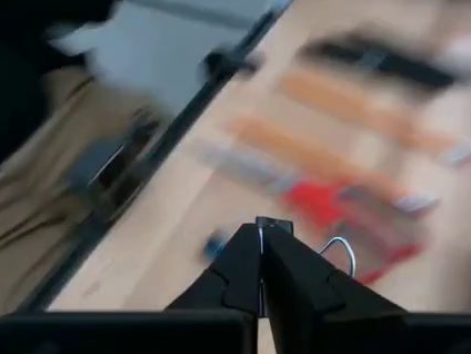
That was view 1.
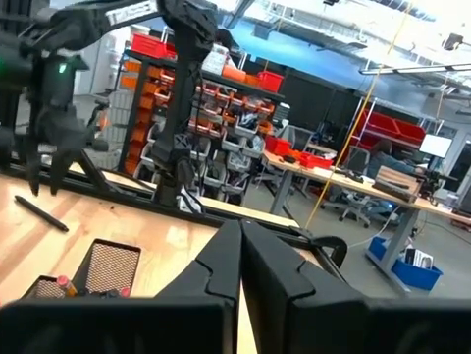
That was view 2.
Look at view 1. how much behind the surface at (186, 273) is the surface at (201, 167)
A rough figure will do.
by 5 cm
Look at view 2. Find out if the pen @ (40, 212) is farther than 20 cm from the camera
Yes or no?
yes
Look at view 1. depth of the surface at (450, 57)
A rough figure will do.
The camera is 36 cm from the surface at (450, 57).
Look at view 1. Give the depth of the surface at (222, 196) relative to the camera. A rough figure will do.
The camera is 28 cm from the surface at (222, 196).
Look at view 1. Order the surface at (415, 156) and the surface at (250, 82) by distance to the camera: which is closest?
The surface at (415, 156), I think.
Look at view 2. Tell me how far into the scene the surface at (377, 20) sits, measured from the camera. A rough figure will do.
Around 452 cm.
